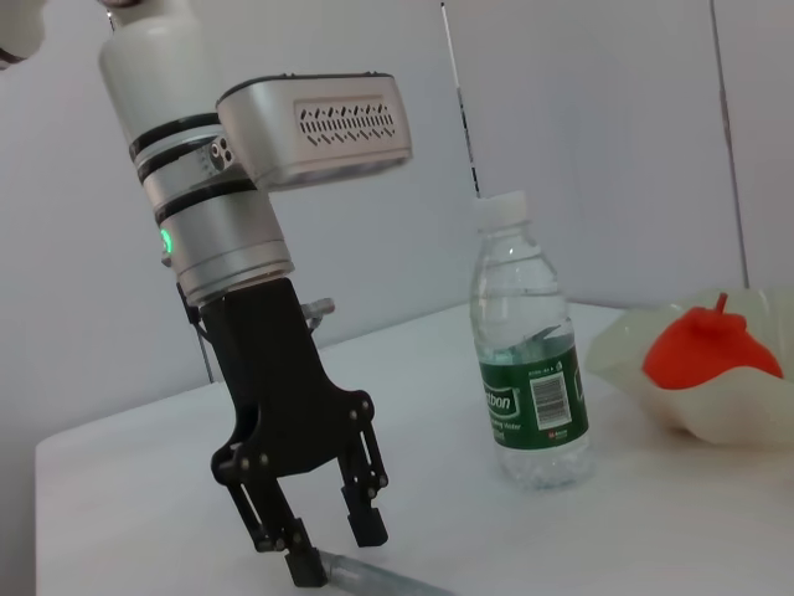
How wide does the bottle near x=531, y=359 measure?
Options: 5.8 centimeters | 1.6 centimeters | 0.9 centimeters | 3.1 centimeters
5.8 centimeters
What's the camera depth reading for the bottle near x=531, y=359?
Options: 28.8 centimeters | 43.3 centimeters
43.3 centimeters
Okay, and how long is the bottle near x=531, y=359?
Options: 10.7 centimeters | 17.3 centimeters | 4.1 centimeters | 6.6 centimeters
17.3 centimeters
